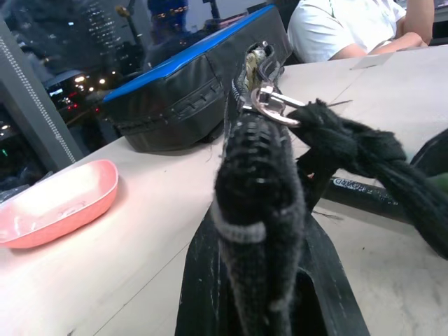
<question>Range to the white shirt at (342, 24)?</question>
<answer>0.853 metres</answer>
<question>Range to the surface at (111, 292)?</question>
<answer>0.230 metres</answer>
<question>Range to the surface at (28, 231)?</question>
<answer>0.338 metres</answer>
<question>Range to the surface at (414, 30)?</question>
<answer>0.859 metres</answer>
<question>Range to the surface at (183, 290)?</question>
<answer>0.062 metres</answer>
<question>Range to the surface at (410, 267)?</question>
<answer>0.164 metres</answer>
